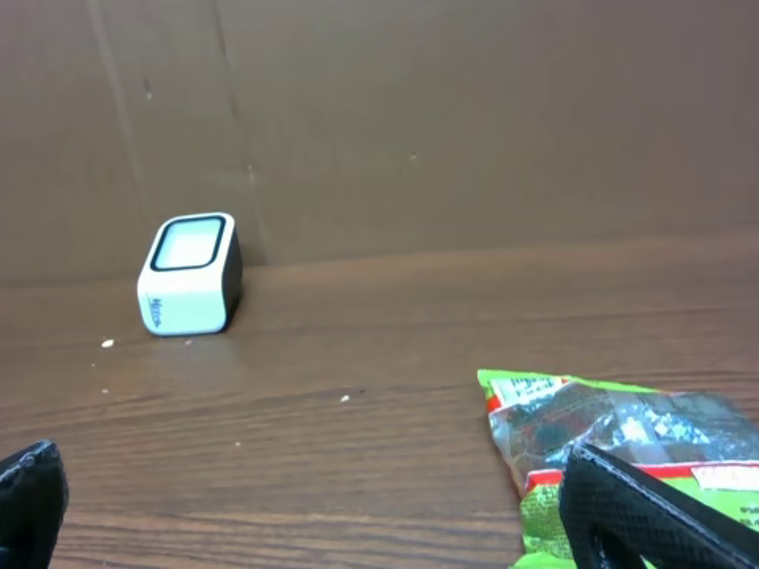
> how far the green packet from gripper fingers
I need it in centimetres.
roughly 24.8 cm
